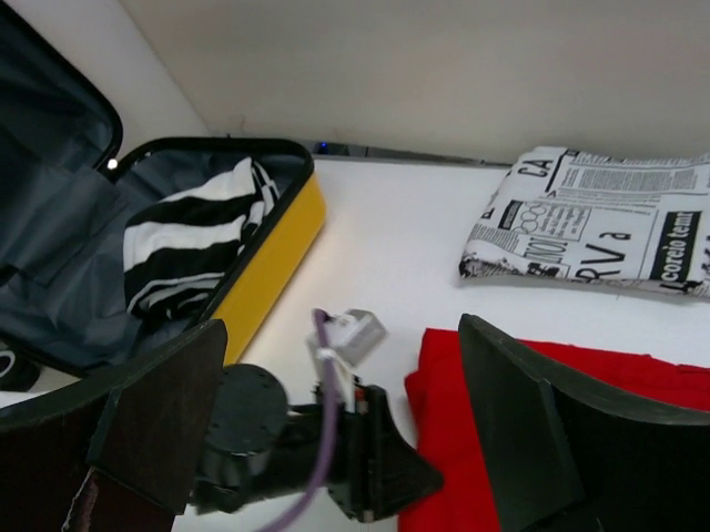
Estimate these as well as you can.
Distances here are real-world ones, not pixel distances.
Estimate the distance that separates point (x=180, y=515) and point (x=48, y=444).
2.3 inches
Depth reading at point (x=48, y=444)?
2.5 inches
How distant is point (x=507, y=507) from point (x=178, y=64)?
39.0 inches
